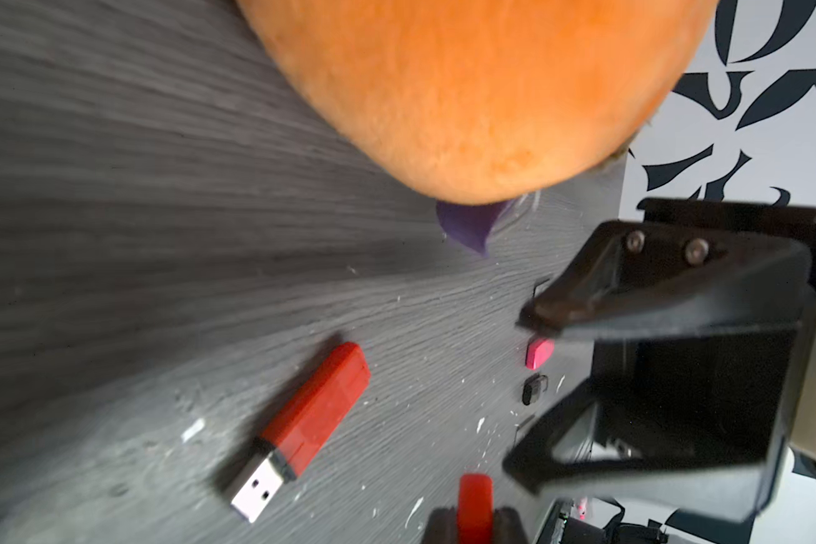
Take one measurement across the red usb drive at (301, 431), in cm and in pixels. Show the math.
Real size ≈ 1.6 cm
Edges: (277, 413), (321, 446)
Size in the image = √((321 − 277)² + (446 − 413)²) = 55 px
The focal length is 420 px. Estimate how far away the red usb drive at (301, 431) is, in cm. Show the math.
Depth = focal length × real size ÷ size in the image = 420 × 1.6 ÷ 55 = 12.2 cm
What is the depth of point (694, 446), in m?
0.13
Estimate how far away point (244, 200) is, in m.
0.10
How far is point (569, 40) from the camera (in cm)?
6.5
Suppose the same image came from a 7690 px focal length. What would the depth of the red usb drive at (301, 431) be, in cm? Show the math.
Depth = focal length × real size ÷ size in the image = 7690 × 1.6 ÷ 55 = 223.7 cm
